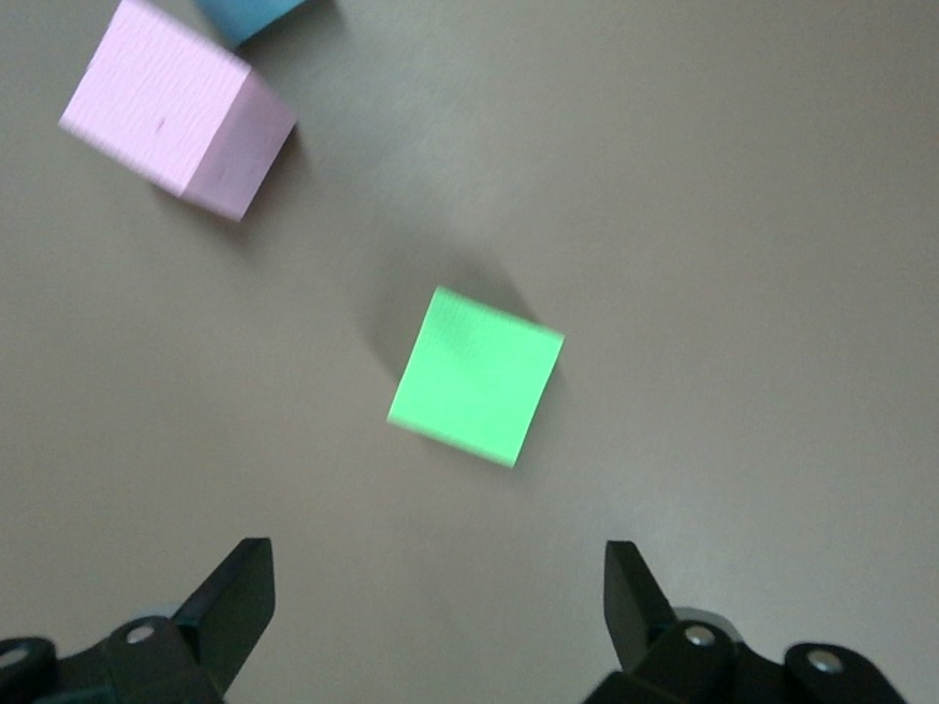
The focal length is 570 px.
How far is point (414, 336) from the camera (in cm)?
30.9
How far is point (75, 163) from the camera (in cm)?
30.0
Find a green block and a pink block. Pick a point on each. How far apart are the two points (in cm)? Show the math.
Green block: at (480, 363), depth ≈ 24.8 cm
Pink block: at (165, 101), depth ≈ 23.8 cm
Offset across the image ≈ 17.3 cm
Depth offset = 24.8 - 23.8 = 1.0 cm
Straight-line distance = sqrt(offset across the image^2 + depth offset^2) = sqrt(17.3^2 + 1.0^2) = 17.3 cm
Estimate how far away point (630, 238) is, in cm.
30.4
